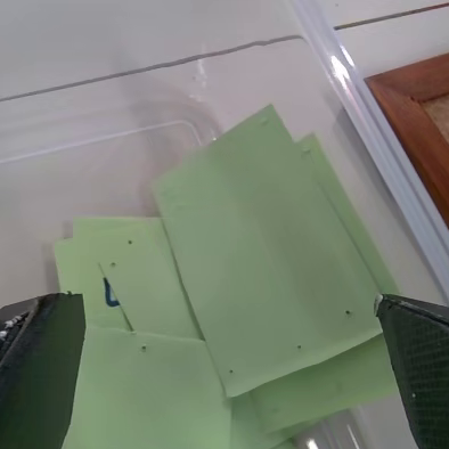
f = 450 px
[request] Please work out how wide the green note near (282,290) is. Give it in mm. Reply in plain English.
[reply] In reality, the green note near (282,290) is 54 mm wide.
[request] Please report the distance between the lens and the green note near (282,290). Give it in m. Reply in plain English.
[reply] Looking through the camera, the green note near (282,290) is about 0.144 m away.
